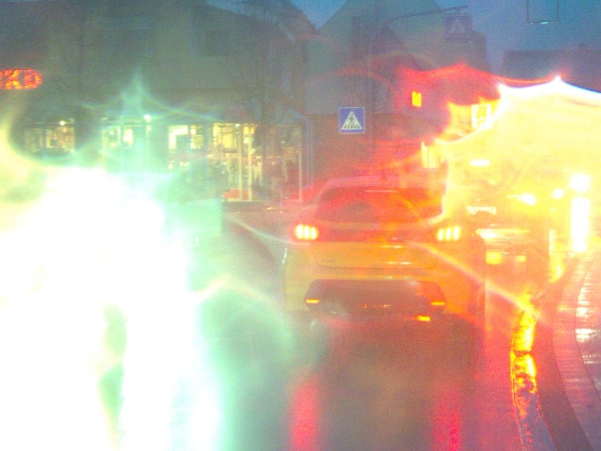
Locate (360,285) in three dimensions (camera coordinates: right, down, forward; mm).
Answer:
(511, 499, 15756)

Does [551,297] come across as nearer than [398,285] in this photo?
No

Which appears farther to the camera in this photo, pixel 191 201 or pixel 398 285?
pixel 191 201

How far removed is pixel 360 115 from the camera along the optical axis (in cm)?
5354

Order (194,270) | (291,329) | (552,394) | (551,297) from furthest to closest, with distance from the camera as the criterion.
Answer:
(194,270) > (551,297) > (291,329) > (552,394)

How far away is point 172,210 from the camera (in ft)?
108

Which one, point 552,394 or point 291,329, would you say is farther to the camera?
point 291,329

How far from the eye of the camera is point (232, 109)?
2368 inches

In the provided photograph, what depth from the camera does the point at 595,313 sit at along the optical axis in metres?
19.5

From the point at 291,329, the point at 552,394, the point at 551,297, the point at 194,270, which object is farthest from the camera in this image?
the point at 194,270

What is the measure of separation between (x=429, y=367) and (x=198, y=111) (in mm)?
45128

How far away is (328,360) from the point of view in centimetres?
1584

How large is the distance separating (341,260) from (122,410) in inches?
173

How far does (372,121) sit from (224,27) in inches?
480

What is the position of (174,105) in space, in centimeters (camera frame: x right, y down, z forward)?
(-409, -387, 6029)

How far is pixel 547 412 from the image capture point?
38.7ft

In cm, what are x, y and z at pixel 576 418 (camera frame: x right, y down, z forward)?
(167, 116, 1134)

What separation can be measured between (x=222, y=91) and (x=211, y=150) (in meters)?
2.03

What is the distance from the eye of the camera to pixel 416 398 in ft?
51.5

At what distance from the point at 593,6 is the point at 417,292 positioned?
31.1m

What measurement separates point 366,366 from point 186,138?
4483 cm

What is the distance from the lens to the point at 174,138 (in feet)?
198

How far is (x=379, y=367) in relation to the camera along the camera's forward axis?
1571 cm
